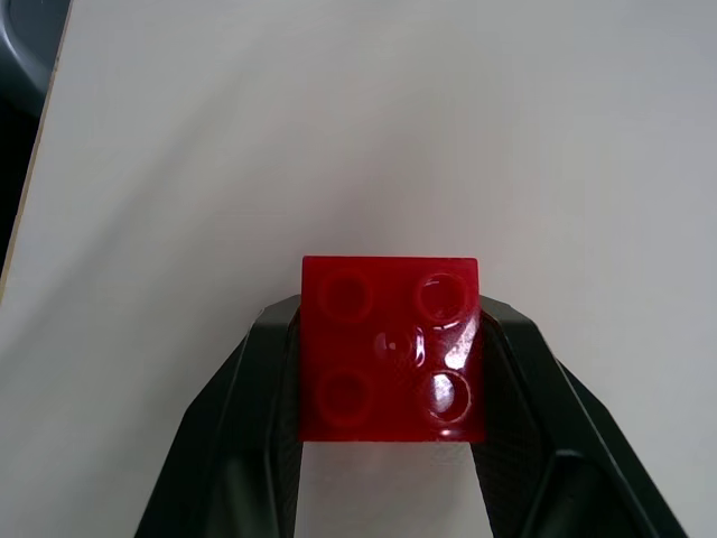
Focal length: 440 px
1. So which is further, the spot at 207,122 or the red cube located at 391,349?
the spot at 207,122
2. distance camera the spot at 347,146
around 12.7 centimetres
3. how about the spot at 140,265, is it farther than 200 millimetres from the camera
nope
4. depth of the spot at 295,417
around 7.1 centimetres
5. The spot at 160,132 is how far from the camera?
around 12.6 centimetres
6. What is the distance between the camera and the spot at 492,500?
around 7.5 centimetres
